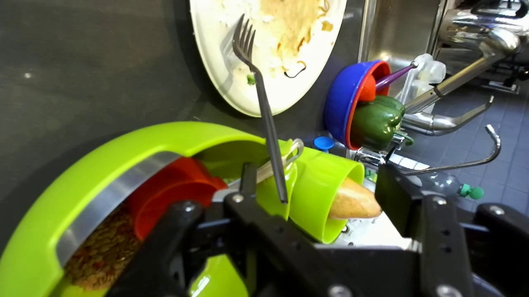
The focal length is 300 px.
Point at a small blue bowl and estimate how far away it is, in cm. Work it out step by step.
Pixel: (348, 85)
Endpoints: (335, 138), (368, 62)
Size in pixels = sqrt((368 - 335)**2 + (138 - 62)**2) = 83 px
True size ~ 11.6 cm
Depth = focal length * true size / size in pixels = 300 * 11.6 / 83 = 41.9 cm
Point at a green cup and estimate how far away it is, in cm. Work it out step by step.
Pixel: (324, 168)
Endpoints: (310, 234), (334, 155)
Size in pixels = sqrt((334 - 310)**2 + (234 - 155)**2) = 83 px
True size ~ 7.9 cm
Depth = focal length * true size / size in pixels = 300 * 7.9 / 83 = 28.6 cm
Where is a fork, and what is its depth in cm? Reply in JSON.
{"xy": [243, 37], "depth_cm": 24.7}
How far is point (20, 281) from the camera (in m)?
0.112
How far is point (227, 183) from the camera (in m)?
0.228
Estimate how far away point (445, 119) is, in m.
0.717
